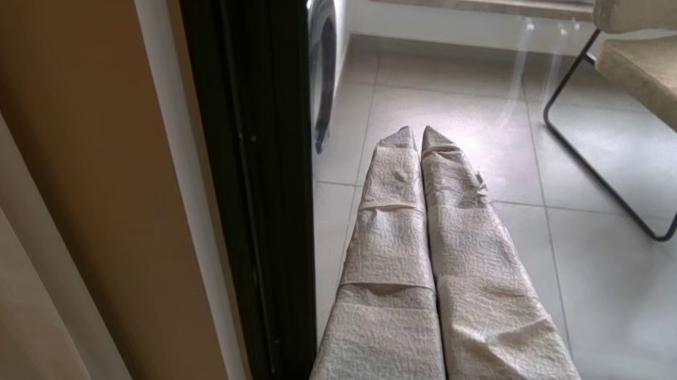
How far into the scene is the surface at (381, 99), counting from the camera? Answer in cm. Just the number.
195.0
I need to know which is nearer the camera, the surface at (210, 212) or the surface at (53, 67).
surface at (53, 67)
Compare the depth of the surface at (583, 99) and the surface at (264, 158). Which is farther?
surface at (583, 99)
